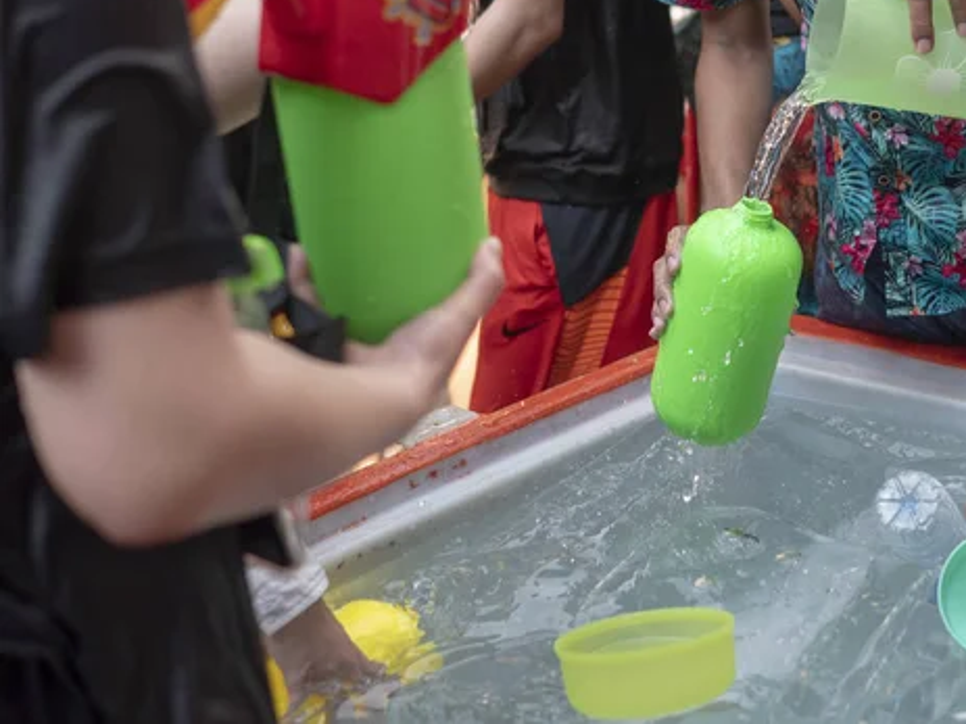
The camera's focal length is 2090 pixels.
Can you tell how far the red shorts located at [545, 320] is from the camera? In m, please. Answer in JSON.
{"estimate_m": 2.34}
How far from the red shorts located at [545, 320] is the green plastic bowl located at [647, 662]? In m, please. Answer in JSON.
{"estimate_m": 0.90}
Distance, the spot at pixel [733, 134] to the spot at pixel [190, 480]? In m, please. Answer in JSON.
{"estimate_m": 1.24}
